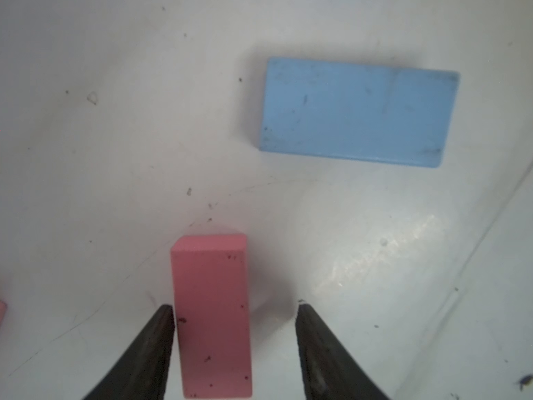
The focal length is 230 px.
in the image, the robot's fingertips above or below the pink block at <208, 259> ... Below
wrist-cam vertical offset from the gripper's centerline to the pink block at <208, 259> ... Up: 0.030 m
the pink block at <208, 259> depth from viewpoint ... 0.081 m
